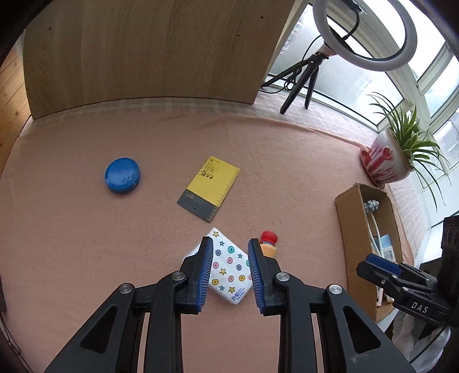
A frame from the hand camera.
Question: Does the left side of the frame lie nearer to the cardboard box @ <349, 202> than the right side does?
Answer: No.

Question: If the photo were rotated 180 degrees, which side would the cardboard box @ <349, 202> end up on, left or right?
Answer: Left.

